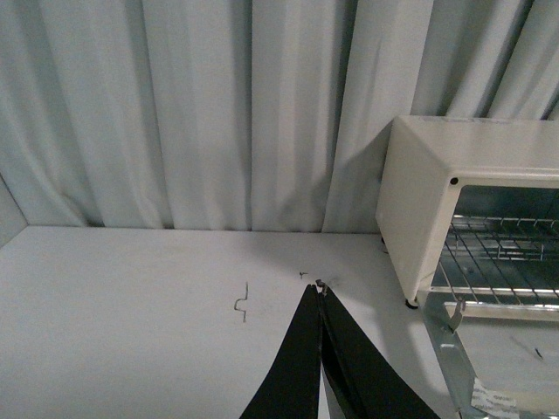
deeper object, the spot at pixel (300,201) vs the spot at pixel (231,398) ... the spot at pixel (300,201)
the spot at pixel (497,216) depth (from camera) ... 51.7 centimetres
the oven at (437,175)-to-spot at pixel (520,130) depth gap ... 9.0 centimetres
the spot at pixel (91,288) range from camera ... 46.9 centimetres
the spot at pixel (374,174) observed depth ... 52.3 centimetres
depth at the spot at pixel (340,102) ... 47.2 centimetres
